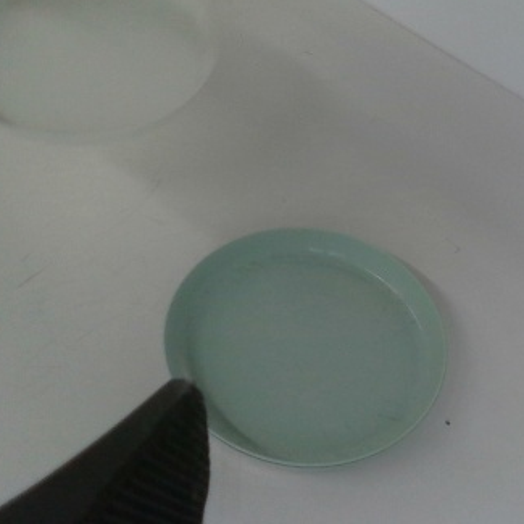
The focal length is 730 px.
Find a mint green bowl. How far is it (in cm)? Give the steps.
Position in the image: (305, 345)
Edge pixels: (165, 347), (447, 347)
Apparent size = 447 - 165 = 282 px
Physical size: about 18.8 cm
Distance = focal length * physical size / apparent size = 730 * 18.8 / 282 = 48.7 cm
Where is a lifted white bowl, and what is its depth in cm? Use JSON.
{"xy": [74, 41], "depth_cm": 61.5}
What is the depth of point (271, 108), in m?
0.663
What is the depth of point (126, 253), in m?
0.540
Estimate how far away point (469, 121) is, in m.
0.688
